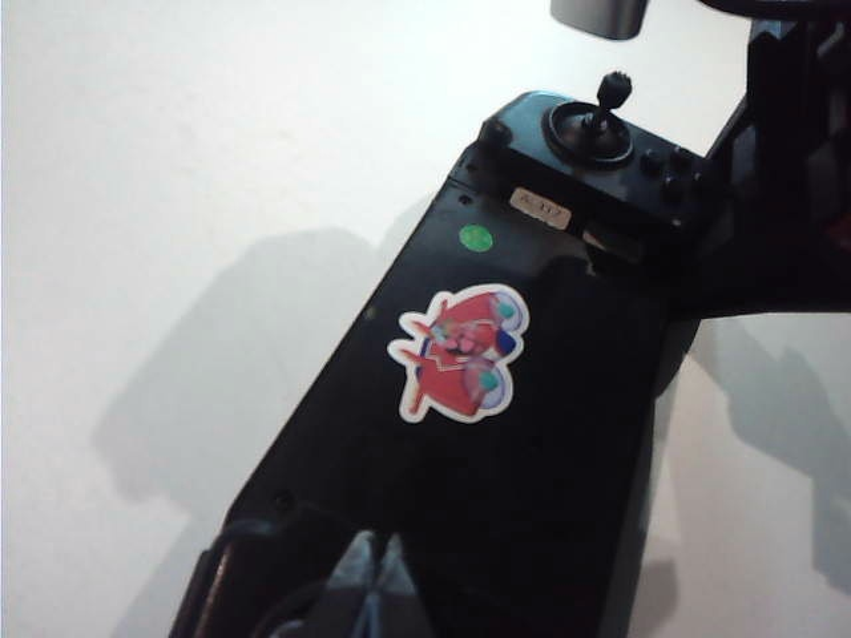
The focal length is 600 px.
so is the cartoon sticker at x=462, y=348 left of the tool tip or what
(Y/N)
N

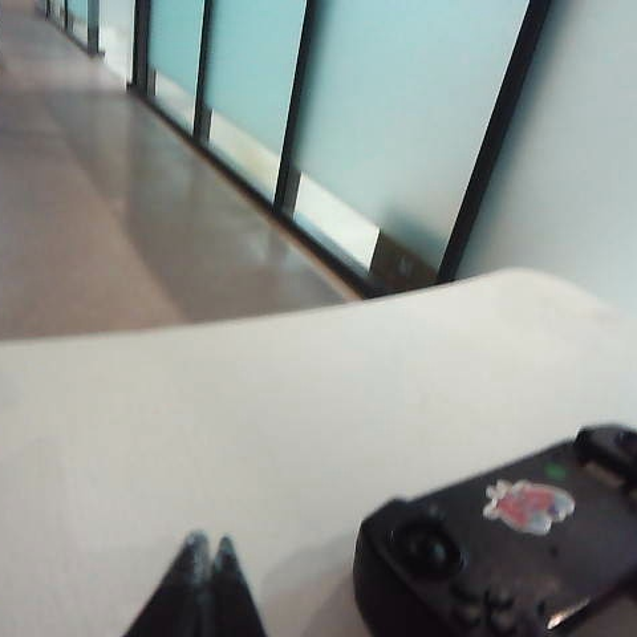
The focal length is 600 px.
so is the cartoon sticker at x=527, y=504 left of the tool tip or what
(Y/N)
N

